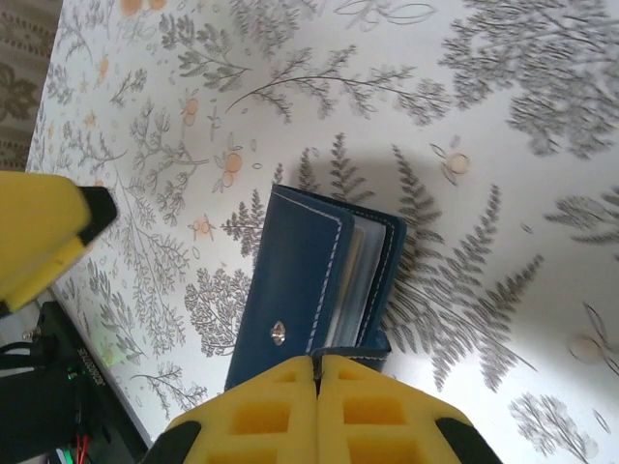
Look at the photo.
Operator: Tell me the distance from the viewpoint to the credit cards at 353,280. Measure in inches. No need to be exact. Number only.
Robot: 5
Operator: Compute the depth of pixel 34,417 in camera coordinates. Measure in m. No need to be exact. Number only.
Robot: 0.26
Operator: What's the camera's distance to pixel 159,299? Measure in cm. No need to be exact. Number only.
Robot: 26
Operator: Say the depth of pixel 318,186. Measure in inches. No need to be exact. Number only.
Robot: 7
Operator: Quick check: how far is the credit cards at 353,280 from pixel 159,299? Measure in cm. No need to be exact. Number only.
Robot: 18
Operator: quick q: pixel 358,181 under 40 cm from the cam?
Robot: yes
